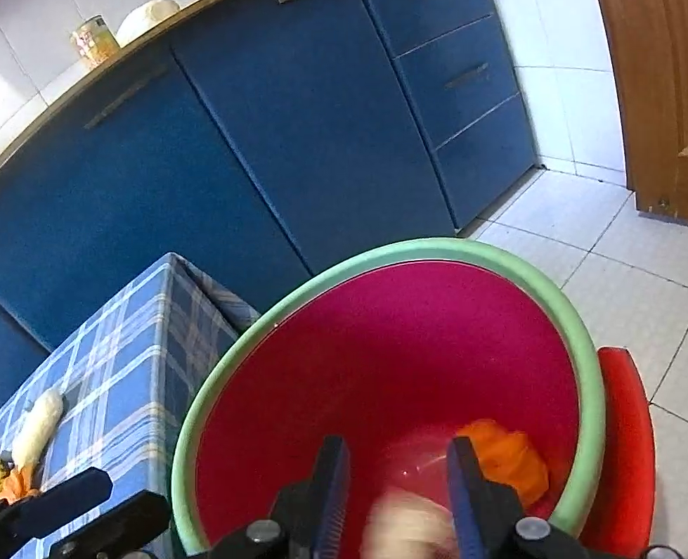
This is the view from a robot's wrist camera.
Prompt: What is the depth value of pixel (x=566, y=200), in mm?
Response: 1055 millimeters.

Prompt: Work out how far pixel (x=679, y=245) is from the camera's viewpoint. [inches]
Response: The depth is 30.3 inches.

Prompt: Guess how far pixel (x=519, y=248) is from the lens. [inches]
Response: Around 39.5 inches.

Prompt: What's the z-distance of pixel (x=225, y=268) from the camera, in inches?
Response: Looks like 30.1 inches.

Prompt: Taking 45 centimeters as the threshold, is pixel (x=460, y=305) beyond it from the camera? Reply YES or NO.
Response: NO

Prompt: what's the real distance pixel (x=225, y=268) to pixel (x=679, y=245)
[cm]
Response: I'd say 97.9 centimeters.

